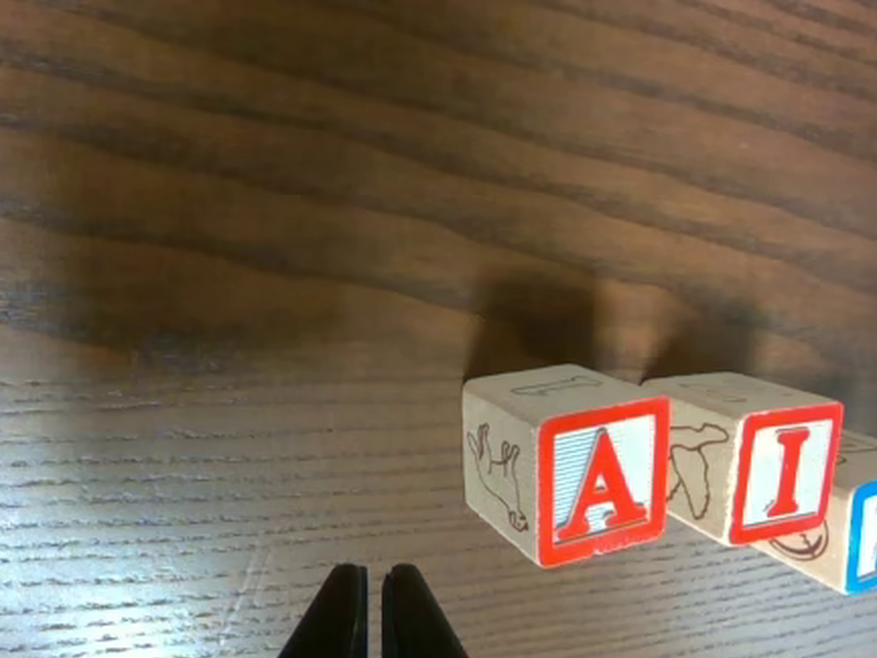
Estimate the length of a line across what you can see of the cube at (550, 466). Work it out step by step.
Actual span ≈ 4.0 cm
Endpoints: (465, 466), (666, 466)
Span in the image = 666 - 465 = 201 px
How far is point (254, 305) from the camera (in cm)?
12.5
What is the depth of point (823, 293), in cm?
17.5
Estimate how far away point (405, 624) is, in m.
0.073
